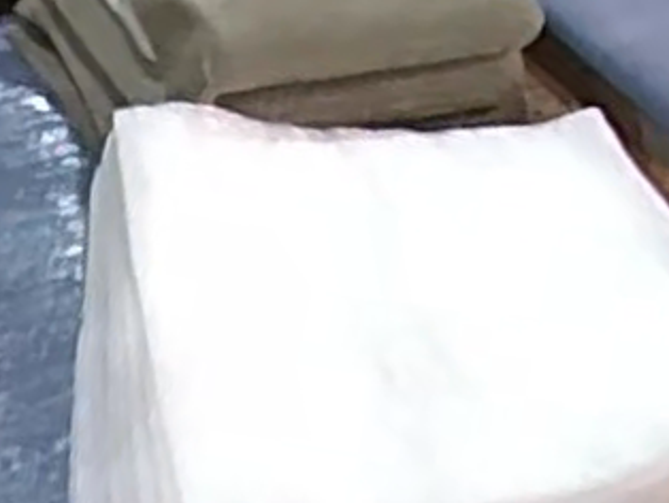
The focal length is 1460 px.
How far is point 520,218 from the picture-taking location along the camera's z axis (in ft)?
4.38

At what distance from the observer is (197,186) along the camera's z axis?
1.30m

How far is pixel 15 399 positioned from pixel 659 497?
52.5 centimetres

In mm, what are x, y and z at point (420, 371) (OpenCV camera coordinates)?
(67, 93, 1157)

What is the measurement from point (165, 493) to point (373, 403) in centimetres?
17.9

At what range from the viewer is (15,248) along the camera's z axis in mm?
1396

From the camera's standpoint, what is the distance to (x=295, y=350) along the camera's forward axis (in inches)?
46.07

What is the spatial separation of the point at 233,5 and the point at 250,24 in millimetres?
26

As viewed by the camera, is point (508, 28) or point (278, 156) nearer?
point (278, 156)

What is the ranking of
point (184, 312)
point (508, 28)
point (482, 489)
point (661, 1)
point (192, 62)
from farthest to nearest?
1. point (661, 1)
2. point (508, 28)
3. point (192, 62)
4. point (184, 312)
5. point (482, 489)

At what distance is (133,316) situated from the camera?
1182 mm

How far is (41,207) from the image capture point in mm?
1449

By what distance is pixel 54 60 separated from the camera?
1.63 meters

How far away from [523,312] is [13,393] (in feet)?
1.41

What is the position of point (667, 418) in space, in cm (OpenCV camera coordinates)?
(24.0, 11.9, 106.7)

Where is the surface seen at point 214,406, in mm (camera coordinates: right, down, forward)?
(-89, 113, 1094)

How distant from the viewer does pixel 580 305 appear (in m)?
1.25

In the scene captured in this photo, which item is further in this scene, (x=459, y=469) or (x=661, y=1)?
(x=661, y=1)

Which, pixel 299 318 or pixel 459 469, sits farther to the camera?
pixel 299 318

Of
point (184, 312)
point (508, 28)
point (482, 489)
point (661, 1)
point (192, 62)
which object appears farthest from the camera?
point (661, 1)

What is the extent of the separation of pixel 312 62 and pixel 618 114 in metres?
0.35

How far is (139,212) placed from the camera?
1.26 metres

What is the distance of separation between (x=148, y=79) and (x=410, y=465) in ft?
1.88
